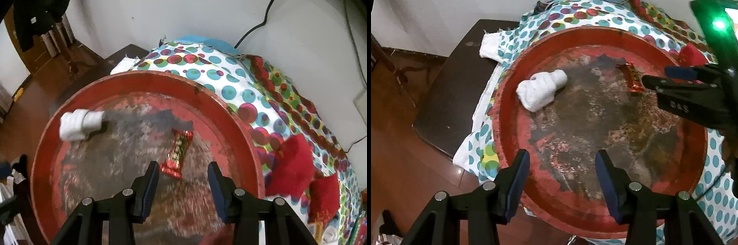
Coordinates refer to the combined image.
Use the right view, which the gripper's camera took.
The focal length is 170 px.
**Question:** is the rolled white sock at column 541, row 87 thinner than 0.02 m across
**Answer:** no

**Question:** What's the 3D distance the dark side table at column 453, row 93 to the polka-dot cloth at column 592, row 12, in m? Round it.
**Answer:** roughly 0.42 m

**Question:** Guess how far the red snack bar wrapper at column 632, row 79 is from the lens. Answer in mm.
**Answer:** roughly 253 mm

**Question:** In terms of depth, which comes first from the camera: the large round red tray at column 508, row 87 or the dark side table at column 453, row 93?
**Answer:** the large round red tray

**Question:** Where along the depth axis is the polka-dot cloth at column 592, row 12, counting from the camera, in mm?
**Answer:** roughly 320 mm

